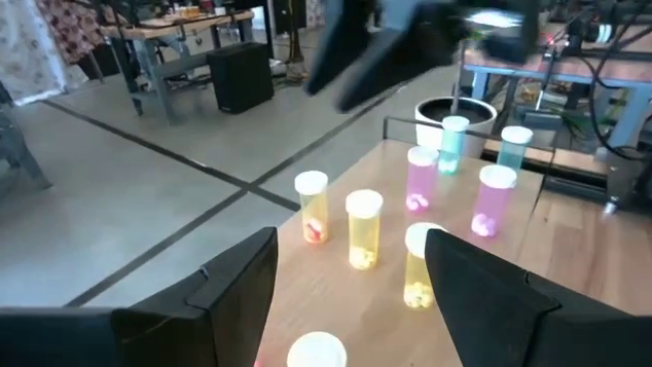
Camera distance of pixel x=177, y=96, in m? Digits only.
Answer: 3.850
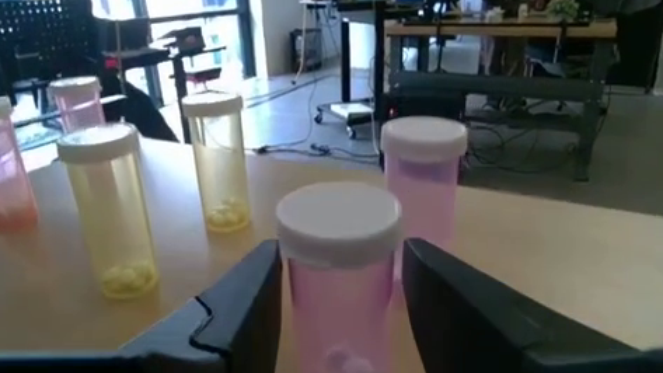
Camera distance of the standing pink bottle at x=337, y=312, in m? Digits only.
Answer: 0.093
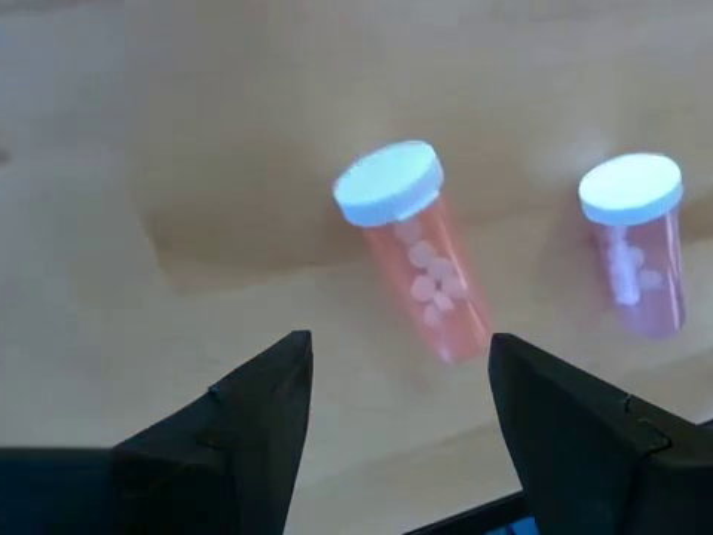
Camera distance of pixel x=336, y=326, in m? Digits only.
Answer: 0.185
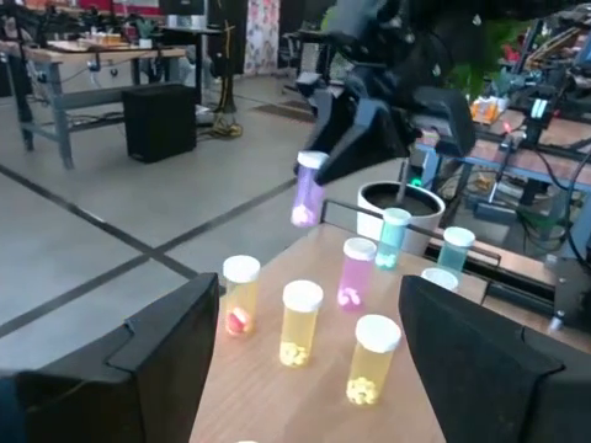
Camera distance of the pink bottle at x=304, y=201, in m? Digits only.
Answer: 0.343
